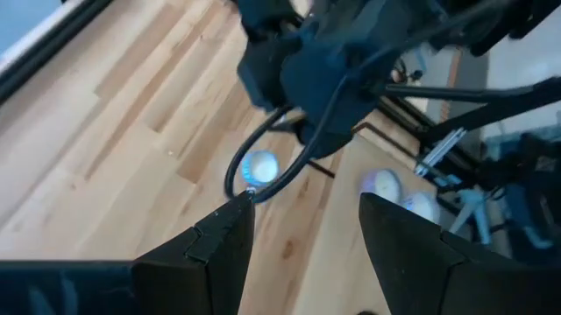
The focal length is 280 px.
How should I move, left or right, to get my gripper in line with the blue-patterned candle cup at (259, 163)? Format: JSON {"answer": "left"}
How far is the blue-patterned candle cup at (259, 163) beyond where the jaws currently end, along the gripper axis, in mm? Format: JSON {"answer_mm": 373}
